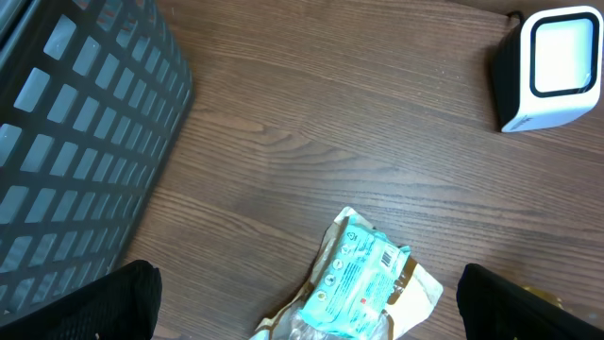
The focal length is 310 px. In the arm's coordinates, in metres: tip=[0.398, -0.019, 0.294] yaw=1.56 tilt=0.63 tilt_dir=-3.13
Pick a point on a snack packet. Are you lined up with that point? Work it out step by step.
Snack packet: at (370, 293)
Spot straight below the gripper: (305, 238)
Gap right in the picture ≈ 0.071 m
Gap up in the picture ≈ -0.055 m
Picture right, in the arm's axes = (cos(yaw), sin(yaw)) = (cos(1.56), sin(1.56)) = (0.011, 1.000)
Picture up, in the arm's axes = (-sin(yaw), cos(yaw)) = (-1.000, 0.011)
Move = gap right × picture right + gap up × picture up = 0.071 × (0.011, 1.000) + (-0.055) × (-1.000, 0.011) = (0.056, 0.070) m
Target = tip + move = (0.398, -0.019) + (0.056, 0.070) = (0.454, 0.051) m
Distance to move = √(0.056² + 0.070²) = 0.090 m
Lined up (within 0.02 m)? 0.090 ≥ 0.02, so no
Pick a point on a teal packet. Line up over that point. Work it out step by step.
Teal packet: at (343, 308)
Spot straight below the gripper: (305, 238)
Gap right in the picture ≈ 0.041 m
Gap up in the picture ≈ -0.072 m
Picture right, in the arm's axes = (cos(yaw), sin(yaw)) = (cos(1.56), sin(1.56)) = (0.011, 1.000)
Picture up, in the arm's axes = (-sin(yaw), cos(yaw)) = (-1.000, 0.011)
Move = gap right × picture right + gap up × picture up = 0.041 × (0.011, 1.000) + (-0.072) × (-1.000, 0.011) = (0.072, 0.040) m
Target = tip + move = (0.398, -0.019) + (0.072, 0.040) = (0.470, 0.021) m
Distance to move = √(0.072² + 0.040²) = 0.082 m
Already lined up (within 0.02 m)? 0.082 ≥ 0.02, so no
